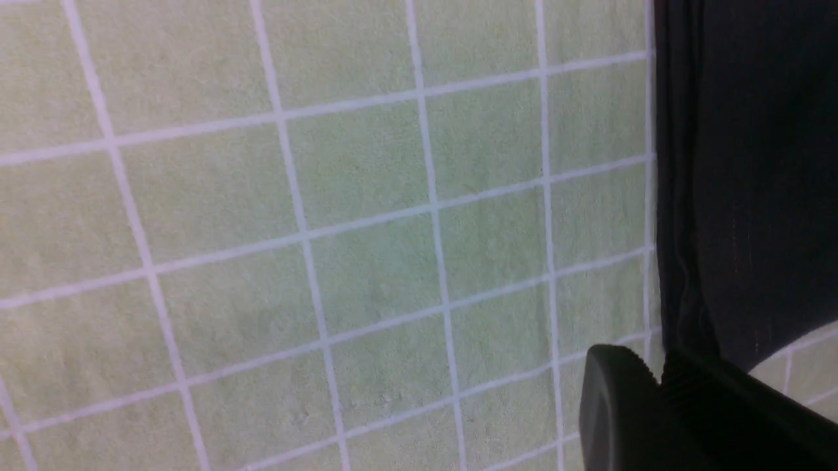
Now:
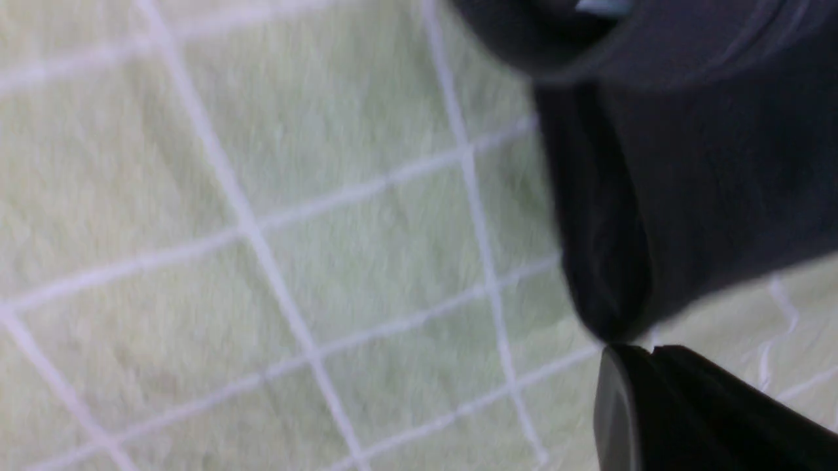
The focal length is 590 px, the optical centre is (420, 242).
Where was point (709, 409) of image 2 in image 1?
on the gripper
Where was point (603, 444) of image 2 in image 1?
on the gripper
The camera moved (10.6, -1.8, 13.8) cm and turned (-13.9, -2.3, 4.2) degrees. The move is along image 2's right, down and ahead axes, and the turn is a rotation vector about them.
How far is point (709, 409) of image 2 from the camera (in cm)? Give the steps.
Match in image 1: it moves with the camera, so can't triangulate
Depth ~ 9.4 cm
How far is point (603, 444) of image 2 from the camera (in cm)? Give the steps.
Match in image 1: it moves with the camera, so can't triangulate
Depth ~ 11.1 cm
